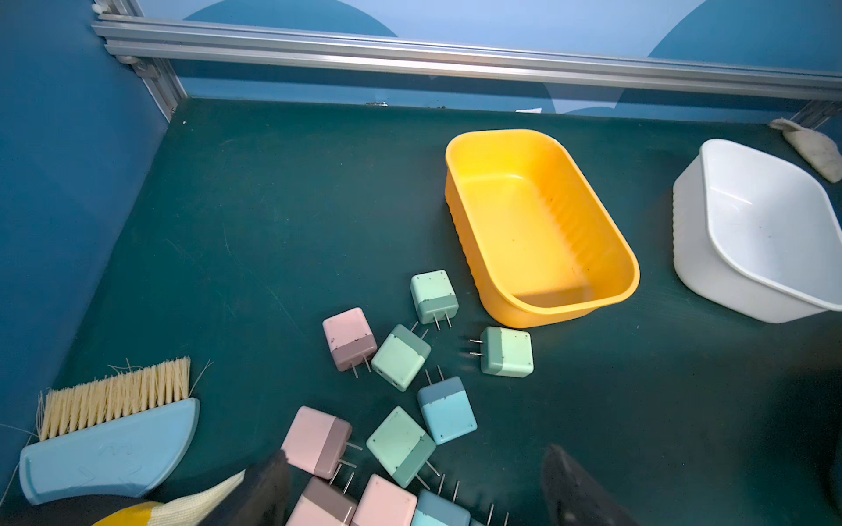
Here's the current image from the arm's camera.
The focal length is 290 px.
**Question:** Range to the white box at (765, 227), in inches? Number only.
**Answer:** 16.6

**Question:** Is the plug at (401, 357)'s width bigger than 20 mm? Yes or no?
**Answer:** Yes

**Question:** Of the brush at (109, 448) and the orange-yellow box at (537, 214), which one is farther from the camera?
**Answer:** orange-yellow box

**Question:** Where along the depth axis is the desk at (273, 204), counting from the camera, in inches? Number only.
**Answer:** 14.1

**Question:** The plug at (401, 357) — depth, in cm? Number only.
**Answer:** 26.7

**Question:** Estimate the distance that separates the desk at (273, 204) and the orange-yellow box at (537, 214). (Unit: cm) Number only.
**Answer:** 33.6

